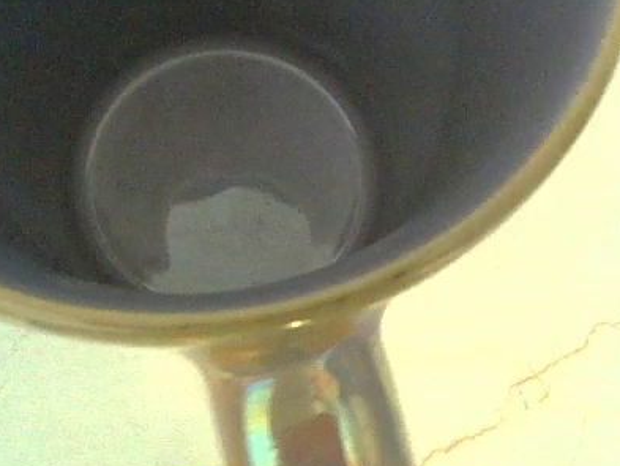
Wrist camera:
How much distance separates the camera from pixel (289,154)? Use centimetres.
It's 15.3 cm away.
Pixel (447,236) vs pixel (440,383), which is nearer the lens?
Closer: pixel (447,236)
What's the camera depth reading for pixel (253,141)? Use centimetres.
Roughly 15.5 cm from the viewpoint.
depth from camera for pixel (191,422)
Use centimetres.
Estimated at 15.4 cm.
Looking at this photo, what's the depth of pixel (515,439)? Use centimetres.
Close to 15.9 cm.
How far into the scene is pixel (436,402), counting from the camera? Use centimetres.
I'd estimate 16.0 cm.
